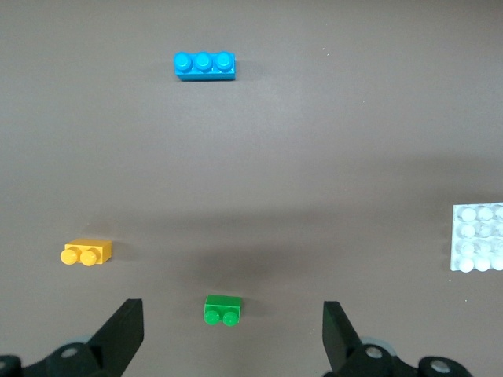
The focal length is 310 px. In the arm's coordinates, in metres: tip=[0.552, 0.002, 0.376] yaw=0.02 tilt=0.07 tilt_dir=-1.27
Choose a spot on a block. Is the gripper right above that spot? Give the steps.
Block: at (87, 251)
Spot straight below the gripper: (243, 193)
Offset right in the picture ≈ -0.257 m
Offset up in the picture ≈ -0.081 m
Picture right, in the arm's axes = (cos(yaw), sin(yaw)) = (cos(0.02), sin(0.02)) = (1.000, 0.020)
Picture up, in the arm's axes = (-sin(yaw), cos(yaw)) = (-0.020, 1.000)
Move = offset right × picture right + offset up × picture up = -0.257 × (1.000, 0.020) + (-0.081) × (-0.020, 1.000) = (-0.255, -0.086) m
Goal = tip + move = (0.552, 0.002) + (-0.255, -0.086) = (0.297, -0.084) m
Distance to move = √((-0.255)² + (-0.086)²) = 0.269 m
Lined up (within 0.02 m)? 0.269 ≥ 0.02, so no
